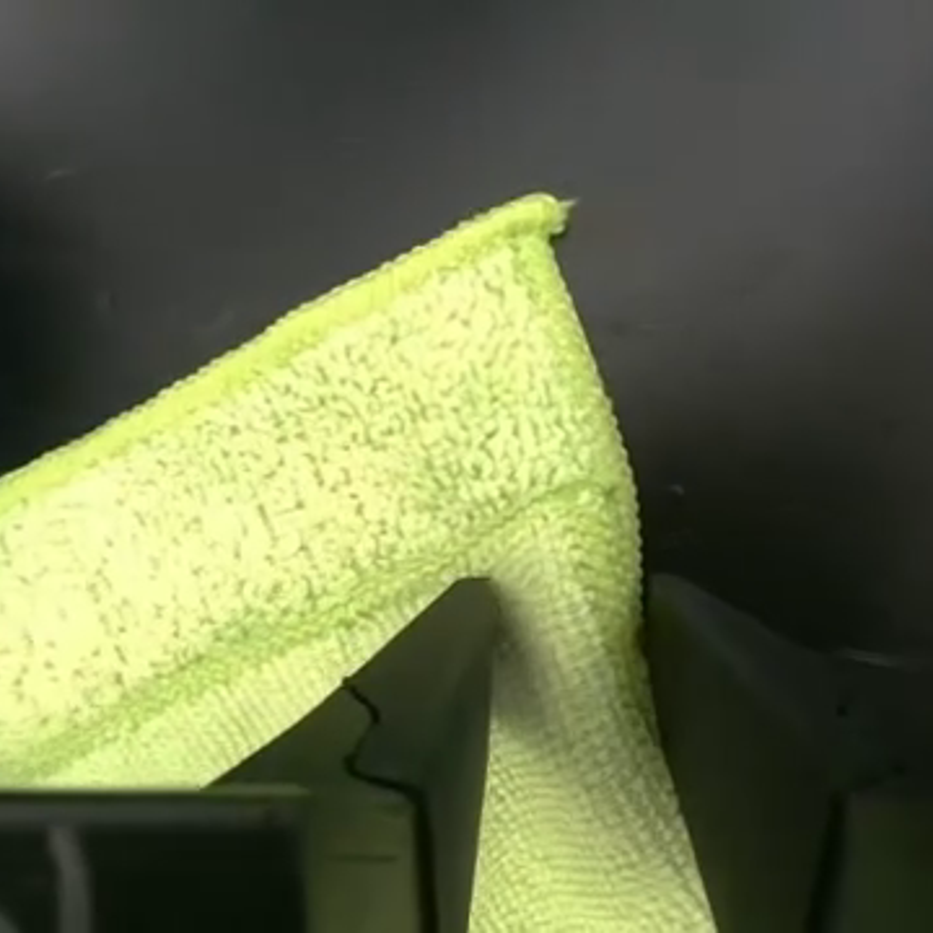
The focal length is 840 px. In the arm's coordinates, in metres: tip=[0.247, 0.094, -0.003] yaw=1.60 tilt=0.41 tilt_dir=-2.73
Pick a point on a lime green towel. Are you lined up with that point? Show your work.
Lime green towel: at (555, 558)
Where the gripper would land: (573, 621)
Offset right in the picture: about -0.002 m
Offset up in the picture: about 0.009 m
Picture right, in the arm's axes = (cos(yaw), sin(yaw)) = (cos(1.60), sin(1.60)) = (-0.029, 1.000)
Picture up, in the arm's axes = (-sin(yaw), cos(yaw)) = (-1.000, -0.029)
Move = offset right * picture right + offset up * picture up = -0.002 * (-0.029, 1.000) + 0.009 * (-1.000, -0.029) = (-0.009, -0.002) m
Target = tip + move = (0.247, 0.094) + (-0.009, -0.002) = (0.238, 0.092) m
Distance to move = sqrt((-0.009)^2 + (-0.002)^2) = 0.009 m
Lined up (within 0.02 m)? 0.009 < 0.02, so yes
